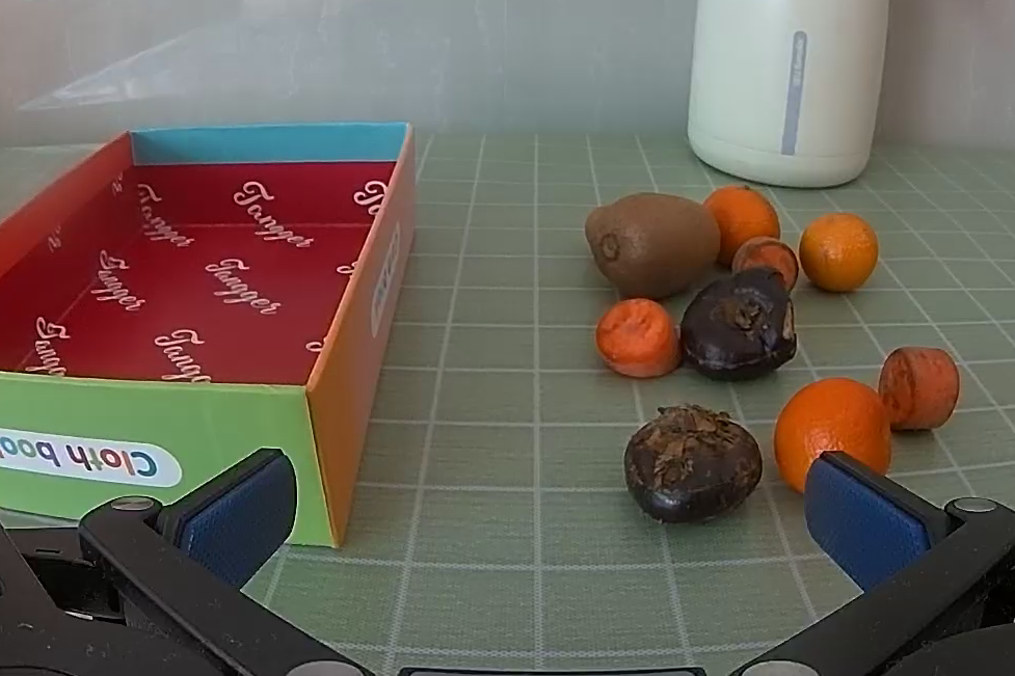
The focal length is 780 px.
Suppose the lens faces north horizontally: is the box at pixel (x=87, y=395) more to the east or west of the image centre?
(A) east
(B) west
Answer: B
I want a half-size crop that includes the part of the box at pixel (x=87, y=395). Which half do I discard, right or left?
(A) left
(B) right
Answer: B
